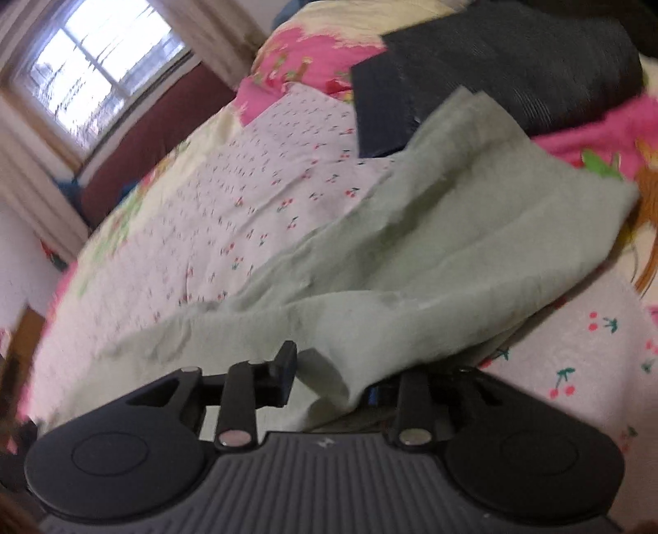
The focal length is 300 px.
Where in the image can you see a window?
(94,70)

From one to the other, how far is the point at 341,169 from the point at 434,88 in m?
0.119

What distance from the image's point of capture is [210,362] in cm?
19.5

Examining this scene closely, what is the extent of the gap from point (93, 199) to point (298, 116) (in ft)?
7.620

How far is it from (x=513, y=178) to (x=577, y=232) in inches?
2.33

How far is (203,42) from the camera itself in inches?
57.87

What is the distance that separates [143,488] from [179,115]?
226.3 centimetres

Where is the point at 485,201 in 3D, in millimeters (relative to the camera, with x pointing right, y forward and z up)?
(94, 157, 43)

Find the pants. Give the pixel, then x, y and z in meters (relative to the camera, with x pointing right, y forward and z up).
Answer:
(431, 254), at (0.061, 0.165, 0.011)

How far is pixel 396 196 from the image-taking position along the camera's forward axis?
0.604 ft

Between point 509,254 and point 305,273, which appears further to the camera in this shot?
point 305,273

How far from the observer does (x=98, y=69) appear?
1518 mm

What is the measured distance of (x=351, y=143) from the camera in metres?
0.321

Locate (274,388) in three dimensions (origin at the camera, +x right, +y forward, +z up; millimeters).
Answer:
(-15, 89, -35)

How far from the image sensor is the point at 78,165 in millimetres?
1834

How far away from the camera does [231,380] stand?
8.2 centimetres

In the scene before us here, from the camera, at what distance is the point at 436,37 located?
0.796ft

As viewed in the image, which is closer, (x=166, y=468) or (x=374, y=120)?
(x=166, y=468)

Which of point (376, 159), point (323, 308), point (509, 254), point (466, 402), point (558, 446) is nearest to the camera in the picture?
point (558, 446)
